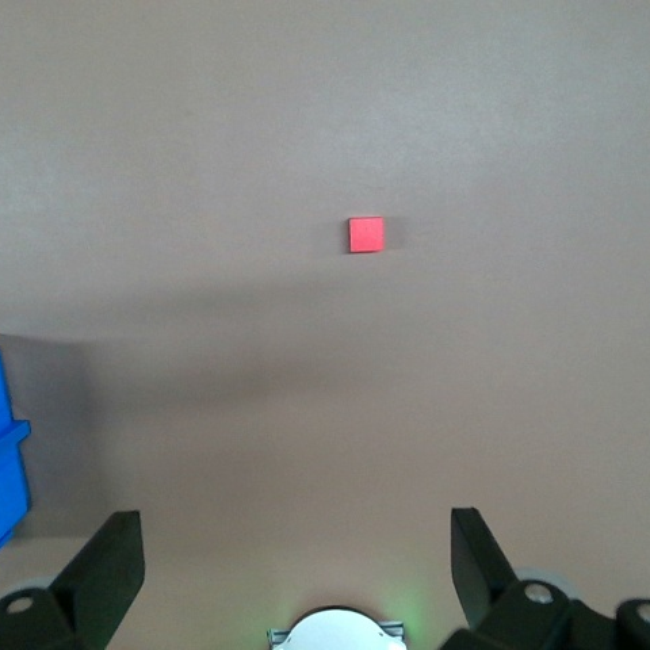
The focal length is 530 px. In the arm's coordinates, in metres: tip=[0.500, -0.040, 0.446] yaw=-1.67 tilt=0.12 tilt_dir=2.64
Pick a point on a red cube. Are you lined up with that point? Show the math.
Red cube: pixel (366, 234)
Spot straight below the gripper: (337, 289)
Error right in the image ≈ 0.032 m
Error up in the image ≈ 0.063 m
Image right, in the arm's axes = (cos(yaw), sin(yaw)) = (cos(-1.67), sin(-1.67)) = (-0.099, -0.995)
Image up, in the arm's axes = (-sin(yaw), cos(yaw)) = (0.995, -0.099)
Move = error right × image right + error up × image up = 0.032 × (-0.099, -0.995) + 0.063 × (0.995, -0.099) = (0.060, -0.038) m
New position = tip + move = (0.500, -0.040) + (0.060, -0.038) = (0.560, -0.078) m
Distance to move = √(0.060² + (-0.038)²) = 0.071 m
Lined up (within 0.02 m)? 0.071 ≥ 0.02, so no
